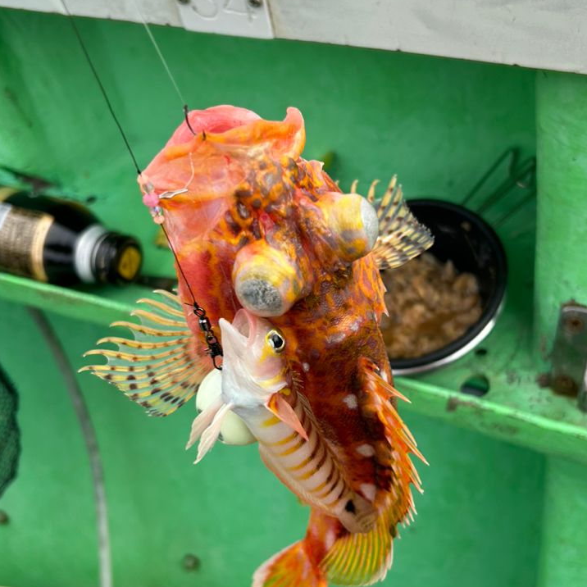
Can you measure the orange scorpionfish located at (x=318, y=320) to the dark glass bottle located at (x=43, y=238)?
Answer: 0.354 m
